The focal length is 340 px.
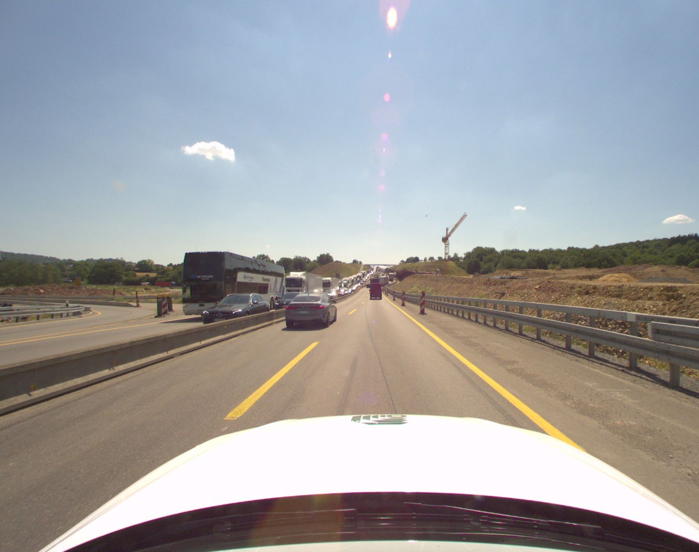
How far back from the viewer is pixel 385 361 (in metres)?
7.19

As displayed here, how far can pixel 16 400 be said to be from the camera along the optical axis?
4642 mm

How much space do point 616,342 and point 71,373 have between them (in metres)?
9.66

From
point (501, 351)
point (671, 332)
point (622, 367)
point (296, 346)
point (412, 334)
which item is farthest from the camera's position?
point (412, 334)

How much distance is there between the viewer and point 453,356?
7584 mm

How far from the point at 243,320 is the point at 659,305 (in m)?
17.0

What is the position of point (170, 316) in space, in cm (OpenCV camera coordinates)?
(-1237, 284, 2461)

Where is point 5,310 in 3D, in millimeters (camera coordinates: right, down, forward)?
(-17918, 1817, 19126)

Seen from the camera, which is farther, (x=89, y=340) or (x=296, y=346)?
(x=89, y=340)

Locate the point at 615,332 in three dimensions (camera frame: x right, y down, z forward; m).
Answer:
(5.68, 1.19, 6.81)

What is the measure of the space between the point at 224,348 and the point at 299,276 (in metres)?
34.3

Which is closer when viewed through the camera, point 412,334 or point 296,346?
point 296,346

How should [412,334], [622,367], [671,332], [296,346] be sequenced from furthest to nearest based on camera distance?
1. [412,334]
2. [296,346]
3. [622,367]
4. [671,332]

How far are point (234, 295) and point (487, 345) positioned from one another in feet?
40.9

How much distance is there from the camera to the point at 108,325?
1810 centimetres

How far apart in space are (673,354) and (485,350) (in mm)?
3723

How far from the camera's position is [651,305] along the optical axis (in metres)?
13.8

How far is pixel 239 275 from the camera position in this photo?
871 inches

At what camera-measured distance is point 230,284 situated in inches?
820

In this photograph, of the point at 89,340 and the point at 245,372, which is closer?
the point at 245,372

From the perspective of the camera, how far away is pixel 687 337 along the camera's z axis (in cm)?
483

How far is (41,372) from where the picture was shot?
5.14 m

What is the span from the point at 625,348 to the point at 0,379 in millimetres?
9757
